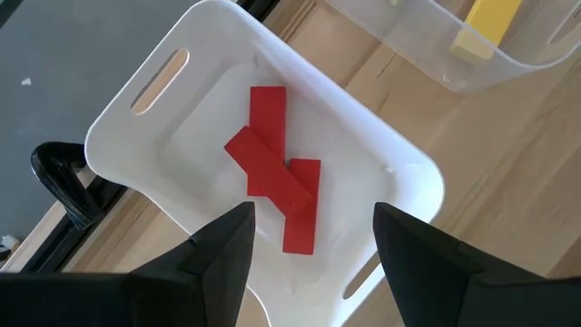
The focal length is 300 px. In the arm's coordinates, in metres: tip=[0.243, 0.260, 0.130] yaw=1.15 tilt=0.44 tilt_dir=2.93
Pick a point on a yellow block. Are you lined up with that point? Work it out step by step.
Yellow block: at (493, 13)
Where the gripper would land: (321, 202)
Error right in the image ≈ 0.138 m
Error up in the image ≈ 0.152 m
Image right, in the arm's axes = (cos(yaw), sin(yaw)) = (cos(1.15), sin(1.15)) = (0.408, 0.913)
Image up, in the arm's axes = (-sin(yaw), cos(yaw)) = (-0.913, 0.408)
Move = error right · image right + error up · image up = 0.138 · (0.408, 0.913) + 0.152 · (-0.913, 0.408) = (-0.082, 0.188) m
Goal = tip + move = (0.243, 0.260) + (-0.082, 0.188) = (0.161, 0.448) m
Distance to move = √((-0.082)² + 0.188²) = 0.205 m
Lined up (within 0.02 m)? 0.205 ≥ 0.02, so no
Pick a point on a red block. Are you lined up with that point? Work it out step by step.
Red block: at (303, 167)
Where the gripper would land: (321, 202)
Error right in the image ≈ -0.015 m
Error up in the image ≈ 0.028 m
Image right, in the arm's axes = (cos(yaw), sin(yaw)) = (cos(1.15), sin(1.15)) = (0.408, 0.913)
Image up, in the arm's axes = (-sin(yaw), cos(yaw)) = (-0.913, 0.408)
Move = error right · image right + error up · image up = -0.015 · (0.408, 0.913) + 0.028 · (-0.913, 0.408) = (-0.032, -0.002) m
Goal = tip + move = (0.243, 0.260) + (-0.032, -0.002) = (0.211, 0.258) m
Distance to move = √((-0.032)² + (-0.002)²) = 0.032 m
Lined up (within 0.02 m)? 0.032 ≥ 0.02, so no
